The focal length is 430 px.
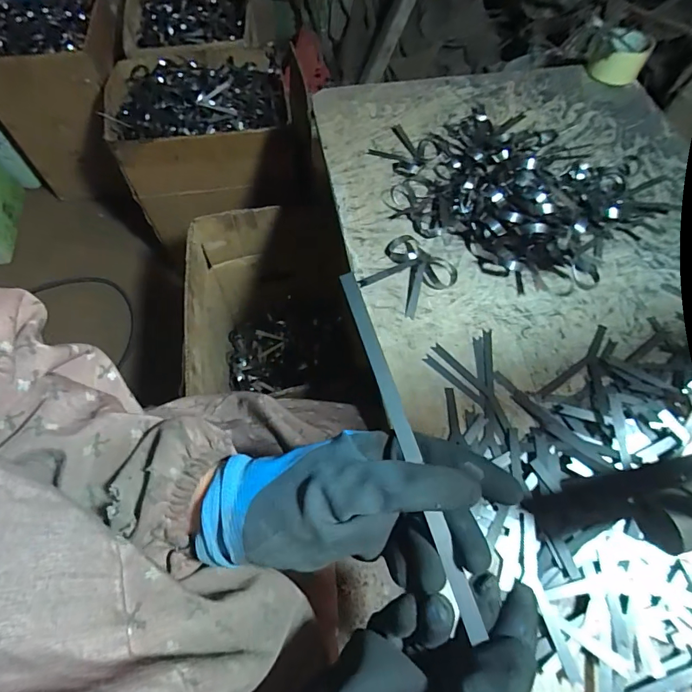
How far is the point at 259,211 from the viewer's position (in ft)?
2.584

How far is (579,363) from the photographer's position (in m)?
0.480

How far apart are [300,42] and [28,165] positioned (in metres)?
0.962

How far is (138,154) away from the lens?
871 millimetres

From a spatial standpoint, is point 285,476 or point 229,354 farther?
point 229,354

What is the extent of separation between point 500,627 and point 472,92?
2.383ft

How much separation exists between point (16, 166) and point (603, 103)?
1477 millimetres

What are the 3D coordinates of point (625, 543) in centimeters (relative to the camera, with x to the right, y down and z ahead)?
(24.6, 17.3, 37.8)

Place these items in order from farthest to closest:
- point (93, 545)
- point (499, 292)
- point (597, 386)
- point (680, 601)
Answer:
1. point (499, 292)
2. point (597, 386)
3. point (680, 601)
4. point (93, 545)

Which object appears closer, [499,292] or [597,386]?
[597,386]

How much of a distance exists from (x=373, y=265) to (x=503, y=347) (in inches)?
7.04

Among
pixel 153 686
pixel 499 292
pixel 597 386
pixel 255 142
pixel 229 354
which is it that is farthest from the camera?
pixel 229 354

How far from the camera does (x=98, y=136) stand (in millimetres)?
1169

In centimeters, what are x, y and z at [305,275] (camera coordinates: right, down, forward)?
(-9.7, -16.8, 102.3)

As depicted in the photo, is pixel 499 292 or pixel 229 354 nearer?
pixel 499 292

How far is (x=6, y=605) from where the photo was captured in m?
0.169

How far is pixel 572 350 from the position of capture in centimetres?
48.7

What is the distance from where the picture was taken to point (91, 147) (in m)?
1.188

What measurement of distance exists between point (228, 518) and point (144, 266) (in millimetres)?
1216

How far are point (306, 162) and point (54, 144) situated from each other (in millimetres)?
787

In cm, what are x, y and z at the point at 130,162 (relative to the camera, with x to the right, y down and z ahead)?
(-44.4, -37.8, 88.4)

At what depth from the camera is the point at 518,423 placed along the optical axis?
44.5 cm

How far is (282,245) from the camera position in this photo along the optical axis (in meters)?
1.001
